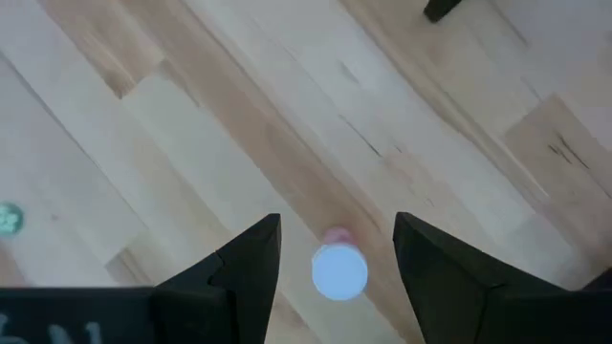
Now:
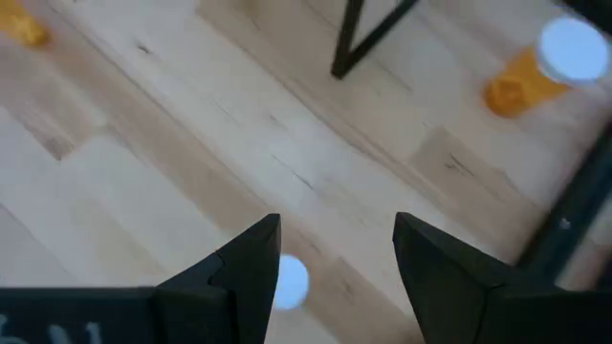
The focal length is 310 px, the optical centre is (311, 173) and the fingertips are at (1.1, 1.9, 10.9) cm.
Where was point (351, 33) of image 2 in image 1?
out of view
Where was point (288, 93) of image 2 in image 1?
[366, 36]
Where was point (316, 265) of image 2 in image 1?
[374, 242]
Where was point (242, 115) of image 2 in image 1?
[310, 62]
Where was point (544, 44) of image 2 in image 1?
out of view
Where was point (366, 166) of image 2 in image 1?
[447, 137]
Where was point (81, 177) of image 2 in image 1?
[141, 118]
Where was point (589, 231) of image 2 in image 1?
out of view
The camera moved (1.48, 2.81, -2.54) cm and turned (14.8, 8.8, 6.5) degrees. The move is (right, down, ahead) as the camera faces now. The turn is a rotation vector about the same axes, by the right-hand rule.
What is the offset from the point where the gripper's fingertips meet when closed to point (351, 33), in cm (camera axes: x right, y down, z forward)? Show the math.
In image 1: out of view, so can't triangulate
Estimated depth ≈ 24.8 cm
Right of the camera = (x - centre x) × depth / focal length = (351 - 311) × 24.8 / 310 = 3.2 cm
Down from the camera = (y - centre y) × depth / focal length = (33 - 173) × 24.8 / 310 = -11.2 cm
Offset = (right, down, depth) - fingertips = (3.2, -11.2, 24.8) - (1.1, 1.9, 10.9) = (2.1, -13.1, 13.9) cm
Would the fingertips close on that exact spot? no
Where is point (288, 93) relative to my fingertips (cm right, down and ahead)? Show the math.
In image 1: (366, 36)
Lens distortion: small
Corrected for the turn = (366, 36) rotated by (-14.8, -8.8, -6.5) degrees = (305, 122)
Disparity in y = 122 - 93 = 29 px
Pixels from centre = 122 - 173 = -51 px
Depth = (focal length × move down - pixels from centre × move ahead) / disparity = (310 × 2.81 - (-51) × (-2.54)) / 29 = (871.1 - 129.54) / 29 = 741.56 / 29 = 25.6 cm
Right of the camera = (x - centre x) × depth / focal length = (288 - 311) × 25.6 / 310 = -1.9 cm
Down from the camera = (y - centre y) × depth / focal length = (93 - 173) × 25.6 / 310 = -6.6 cm
Offset = (right, down, depth) - fingertips = (-1.9, -6.6, 25.6) - (1.1, 1.9, 10.9) = (-3.0, -8.5, 14.7) cm
Would the fingertips close on that exact spot? no
